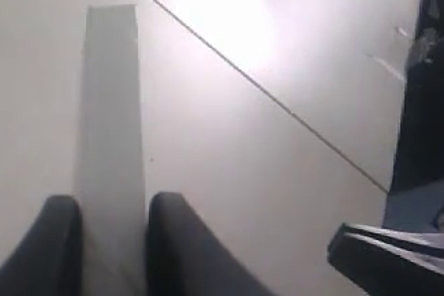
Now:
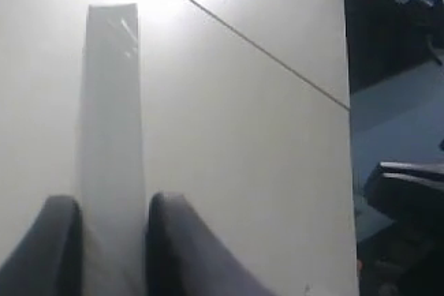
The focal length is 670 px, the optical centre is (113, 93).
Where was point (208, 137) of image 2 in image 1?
[225, 196]
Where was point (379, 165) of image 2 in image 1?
[346, 224]
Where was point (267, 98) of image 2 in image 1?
[298, 169]
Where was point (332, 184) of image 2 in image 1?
hidden
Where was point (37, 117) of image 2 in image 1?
[55, 153]
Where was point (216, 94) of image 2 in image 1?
[243, 157]
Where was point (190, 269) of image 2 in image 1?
on the gripper
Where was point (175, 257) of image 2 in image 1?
on the gripper
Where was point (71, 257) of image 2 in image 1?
on the gripper
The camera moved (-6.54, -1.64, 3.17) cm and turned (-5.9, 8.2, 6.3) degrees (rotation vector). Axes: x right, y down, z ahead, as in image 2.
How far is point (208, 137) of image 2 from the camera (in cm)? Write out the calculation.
In image 1: (225, 196)
Lens distortion: small
Without the rotation = (225, 196) rotated by (5.9, -8.2, -6.3) degrees = (134, 118)
Parallax in x = 134 - 208 = -74 px
Pixels from centre = 134 - 113 = 21 px
Depth = (focal length × move right - pixels from centre × move ahead) / parallax = (670 × (-6.54) - 21 × 3.17) / (-74) = (-4381.8 - 66.57) / (-74) = -4448.37 / (-74) = 60.1 cm
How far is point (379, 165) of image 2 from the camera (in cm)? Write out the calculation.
In image 1: (346, 224)
Lens distortion: small
Without the rotation = (346, 224) rotated by (5.9, -8.2, -6.3) degrees = (249, 130)
Parallax in x = 249 - 379 = -130 px
Pixels from centre = 249 - 113 = 136 px
Depth = (focal length × move right - pixels from centre × move ahead) / parallax = (670 × (-6.54) - 136 × 3.17) / (-130) = (-4381.8 - 431.12) / (-130) = -4812.92 / (-130) = 37.0 cm
